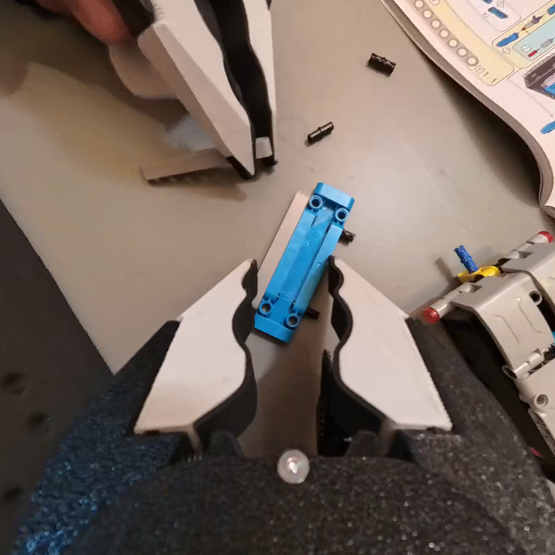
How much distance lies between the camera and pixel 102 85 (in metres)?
0.168

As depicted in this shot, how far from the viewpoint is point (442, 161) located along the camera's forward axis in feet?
0.541

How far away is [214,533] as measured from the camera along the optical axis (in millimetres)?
43

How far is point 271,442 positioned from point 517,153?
227 mm

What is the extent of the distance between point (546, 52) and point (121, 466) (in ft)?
0.896

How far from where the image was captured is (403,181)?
164 millimetres

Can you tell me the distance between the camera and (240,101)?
0.475 feet

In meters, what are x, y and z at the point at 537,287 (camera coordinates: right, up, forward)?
(0.122, -0.005, 0.120)

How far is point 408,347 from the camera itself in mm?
78

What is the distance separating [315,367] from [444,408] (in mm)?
94

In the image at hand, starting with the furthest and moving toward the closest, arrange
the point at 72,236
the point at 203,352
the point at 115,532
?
the point at 72,236
the point at 203,352
the point at 115,532

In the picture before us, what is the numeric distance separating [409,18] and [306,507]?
24.5 centimetres

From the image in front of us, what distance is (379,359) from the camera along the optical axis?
75 millimetres

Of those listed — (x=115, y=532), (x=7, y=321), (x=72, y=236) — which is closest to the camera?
(x=115, y=532)

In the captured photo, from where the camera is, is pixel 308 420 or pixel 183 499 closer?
pixel 183 499

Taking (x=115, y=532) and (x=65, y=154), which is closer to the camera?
(x=115, y=532)

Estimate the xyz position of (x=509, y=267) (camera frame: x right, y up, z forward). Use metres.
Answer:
(0.116, 0.005, 0.129)

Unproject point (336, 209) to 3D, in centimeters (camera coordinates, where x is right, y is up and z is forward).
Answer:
(3.5, 3.8, 15.7)

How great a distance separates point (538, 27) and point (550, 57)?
0.074ft

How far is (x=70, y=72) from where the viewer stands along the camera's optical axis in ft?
0.553

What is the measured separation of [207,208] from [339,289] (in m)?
0.095

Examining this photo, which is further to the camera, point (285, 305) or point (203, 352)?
point (285, 305)

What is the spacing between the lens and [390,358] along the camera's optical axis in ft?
0.246
